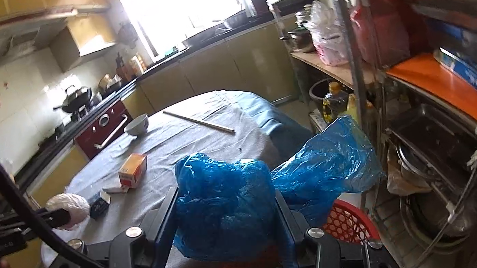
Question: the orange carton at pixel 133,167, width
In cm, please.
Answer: approx. 5.6 centimeters

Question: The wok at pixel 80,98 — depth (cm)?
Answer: approx. 131.1 centimeters

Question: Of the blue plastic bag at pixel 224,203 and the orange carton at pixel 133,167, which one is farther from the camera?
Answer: the orange carton

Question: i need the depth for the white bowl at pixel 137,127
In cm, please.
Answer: approx. 79.0 centimeters

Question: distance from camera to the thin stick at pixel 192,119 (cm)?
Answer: approx. 69.7 centimeters

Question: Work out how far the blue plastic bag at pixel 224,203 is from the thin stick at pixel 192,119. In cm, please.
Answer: approx. 61.7 centimeters

